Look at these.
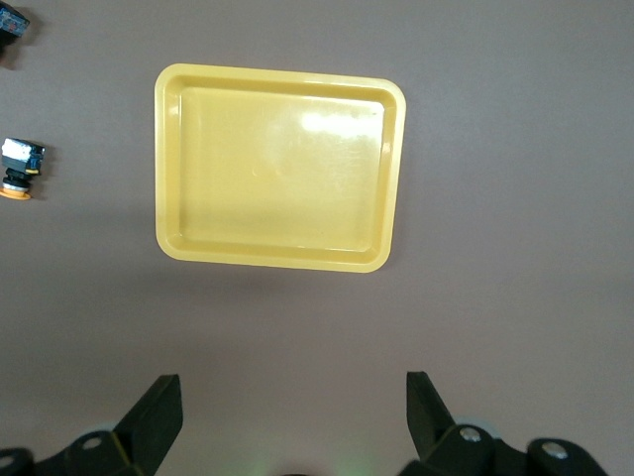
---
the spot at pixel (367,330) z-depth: 59.2cm
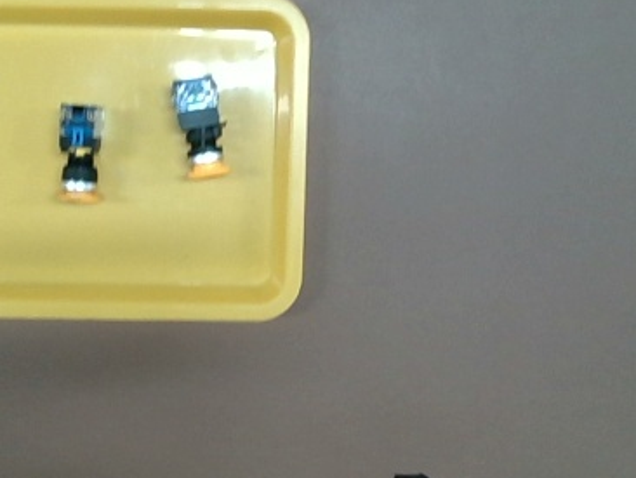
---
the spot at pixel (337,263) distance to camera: 58.5cm
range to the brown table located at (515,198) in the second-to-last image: 54.9cm
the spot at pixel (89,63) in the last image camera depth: 53.4cm
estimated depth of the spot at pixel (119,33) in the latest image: 53.4cm
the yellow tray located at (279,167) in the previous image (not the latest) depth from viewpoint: 54.3cm
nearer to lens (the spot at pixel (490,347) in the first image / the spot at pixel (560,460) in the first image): The spot at pixel (560,460) in the first image
